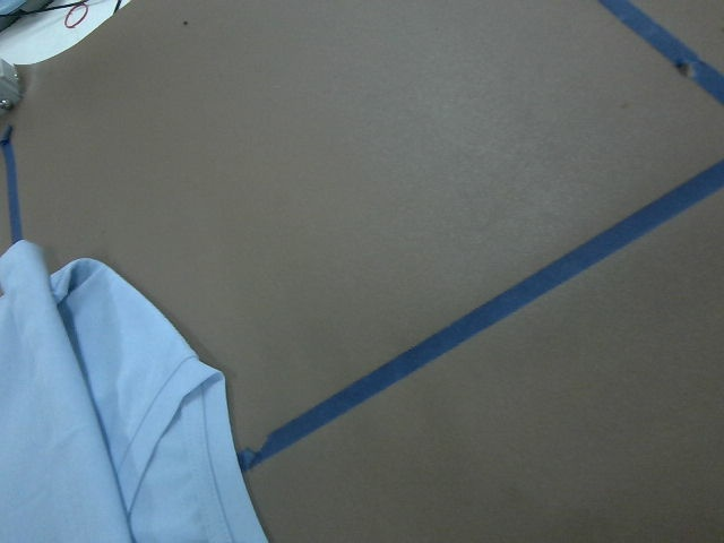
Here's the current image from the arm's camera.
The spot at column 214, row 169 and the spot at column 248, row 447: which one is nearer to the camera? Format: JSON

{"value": "spot at column 248, row 447"}

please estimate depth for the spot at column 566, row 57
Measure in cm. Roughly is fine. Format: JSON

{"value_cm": 26}

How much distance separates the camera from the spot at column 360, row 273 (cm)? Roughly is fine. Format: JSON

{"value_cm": 26}

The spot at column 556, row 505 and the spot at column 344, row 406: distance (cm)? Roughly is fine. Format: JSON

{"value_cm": 10}

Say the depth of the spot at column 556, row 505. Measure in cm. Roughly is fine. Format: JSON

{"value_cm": 19}

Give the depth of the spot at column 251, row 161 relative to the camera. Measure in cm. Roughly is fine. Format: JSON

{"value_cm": 32}

